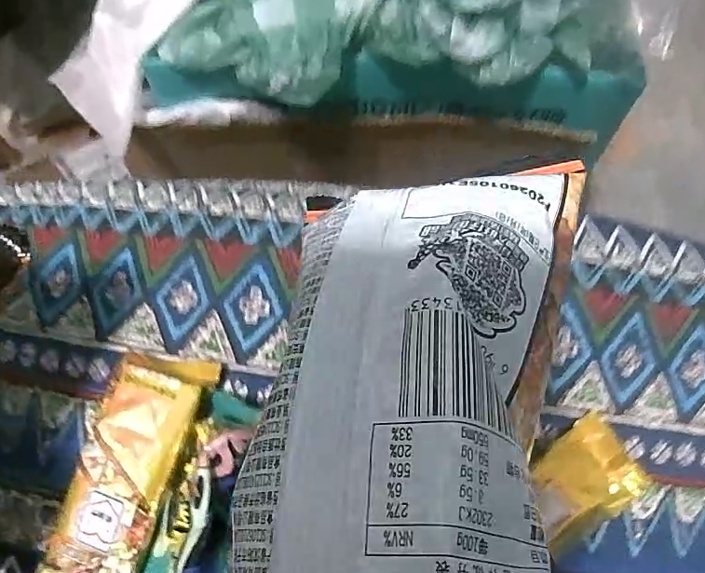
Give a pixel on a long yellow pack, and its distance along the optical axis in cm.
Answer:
(115, 507), 20.7 cm

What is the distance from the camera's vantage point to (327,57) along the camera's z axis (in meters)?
0.302

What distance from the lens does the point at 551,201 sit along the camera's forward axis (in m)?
0.130

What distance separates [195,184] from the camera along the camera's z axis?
0.950 feet

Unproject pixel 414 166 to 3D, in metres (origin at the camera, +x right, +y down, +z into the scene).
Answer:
(0.047, -0.094, 0.438)

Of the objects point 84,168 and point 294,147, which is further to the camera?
point 84,168

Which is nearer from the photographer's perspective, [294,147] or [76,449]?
[76,449]

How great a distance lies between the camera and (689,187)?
740 millimetres

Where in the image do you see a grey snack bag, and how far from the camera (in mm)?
(413,497), 81 mm

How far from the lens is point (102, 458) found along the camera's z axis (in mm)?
216

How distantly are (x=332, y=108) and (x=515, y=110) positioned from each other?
0.412ft

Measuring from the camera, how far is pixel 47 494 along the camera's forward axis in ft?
0.777

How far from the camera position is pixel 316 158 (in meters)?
0.434

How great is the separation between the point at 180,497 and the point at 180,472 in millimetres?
11

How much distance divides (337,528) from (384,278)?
49 mm

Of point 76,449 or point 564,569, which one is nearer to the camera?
point 564,569

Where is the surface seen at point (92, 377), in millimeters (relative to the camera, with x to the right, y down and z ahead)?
(-128, 40, 260)

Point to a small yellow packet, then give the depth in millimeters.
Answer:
(594, 474), 207 millimeters

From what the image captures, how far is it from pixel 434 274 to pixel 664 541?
203 mm

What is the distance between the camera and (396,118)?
392mm
